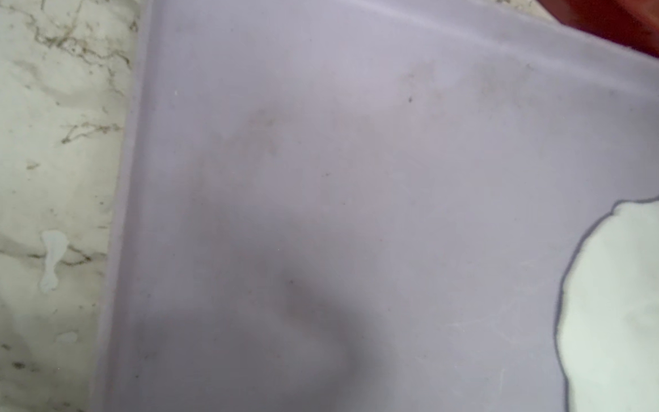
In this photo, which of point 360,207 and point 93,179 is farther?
point 360,207

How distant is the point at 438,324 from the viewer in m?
0.141

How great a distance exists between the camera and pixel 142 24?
10.0 cm

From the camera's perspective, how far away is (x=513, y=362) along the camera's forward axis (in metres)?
0.150

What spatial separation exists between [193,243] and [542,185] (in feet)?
0.465

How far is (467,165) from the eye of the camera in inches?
6.22

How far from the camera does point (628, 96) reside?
0.204m

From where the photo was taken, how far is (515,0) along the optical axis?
0.619 feet

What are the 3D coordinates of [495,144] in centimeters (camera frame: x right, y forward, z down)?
(6.4, 16.6, -2.2)

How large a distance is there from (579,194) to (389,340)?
107mm

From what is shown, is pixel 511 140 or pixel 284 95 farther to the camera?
pixel 511 140

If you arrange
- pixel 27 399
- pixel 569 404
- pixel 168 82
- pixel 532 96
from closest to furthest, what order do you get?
pixel 27 399
pixel 168 82
pixel 569 404
pixel 532 96

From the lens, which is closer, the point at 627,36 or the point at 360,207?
the point at 360,207

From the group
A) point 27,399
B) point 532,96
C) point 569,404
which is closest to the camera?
point 27,399

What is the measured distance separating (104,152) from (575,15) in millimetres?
196

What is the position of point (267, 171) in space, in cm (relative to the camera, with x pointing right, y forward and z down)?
(-2.1, 12.4, -1.0)

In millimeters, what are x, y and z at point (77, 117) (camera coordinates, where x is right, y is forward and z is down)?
(-74, 103, -24)

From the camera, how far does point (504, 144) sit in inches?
6.60

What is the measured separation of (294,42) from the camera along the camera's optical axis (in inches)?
5.42

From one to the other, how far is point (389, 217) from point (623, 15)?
0.126m

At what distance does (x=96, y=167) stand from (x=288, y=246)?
6.2 cm

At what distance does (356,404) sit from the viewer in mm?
124

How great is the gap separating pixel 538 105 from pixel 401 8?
71 mm
